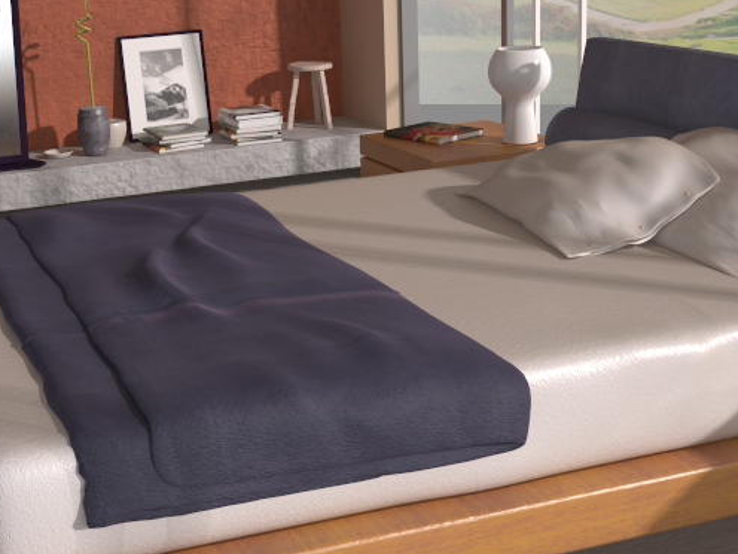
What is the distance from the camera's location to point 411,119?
6.93m

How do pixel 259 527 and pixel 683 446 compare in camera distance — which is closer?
pixel 259 527

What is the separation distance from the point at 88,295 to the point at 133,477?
81 centimetres

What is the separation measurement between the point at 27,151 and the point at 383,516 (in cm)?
421

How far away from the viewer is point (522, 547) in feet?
8.71

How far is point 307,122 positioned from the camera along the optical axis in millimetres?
7240

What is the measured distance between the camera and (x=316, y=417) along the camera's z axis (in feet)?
7.97

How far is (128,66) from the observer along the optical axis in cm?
681

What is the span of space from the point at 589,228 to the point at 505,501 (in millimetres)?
1027

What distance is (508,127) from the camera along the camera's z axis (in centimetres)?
484

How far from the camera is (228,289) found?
3.06m

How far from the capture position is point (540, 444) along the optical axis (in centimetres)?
269

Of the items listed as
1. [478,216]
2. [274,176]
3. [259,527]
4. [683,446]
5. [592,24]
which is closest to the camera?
[259,527]

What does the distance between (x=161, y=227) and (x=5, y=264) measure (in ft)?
1.53

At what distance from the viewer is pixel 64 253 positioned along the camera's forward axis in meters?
3.43

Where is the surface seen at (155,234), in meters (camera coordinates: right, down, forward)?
(-0.58, -0.12, 3.58)

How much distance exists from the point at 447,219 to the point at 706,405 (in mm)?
1142

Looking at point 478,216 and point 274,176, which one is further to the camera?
point 274,176

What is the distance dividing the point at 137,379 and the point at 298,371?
31 centimetres

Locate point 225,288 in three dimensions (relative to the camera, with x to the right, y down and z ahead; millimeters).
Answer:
(-335, 26, 3072)

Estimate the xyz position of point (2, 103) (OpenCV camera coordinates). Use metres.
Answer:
(-1.76, -0.83, 6.17)

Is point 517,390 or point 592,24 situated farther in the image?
point 592,24

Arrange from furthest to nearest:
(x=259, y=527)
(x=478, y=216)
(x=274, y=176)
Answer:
(x=274, y=176) → (x=478, y=216) → (x=259, y=527)
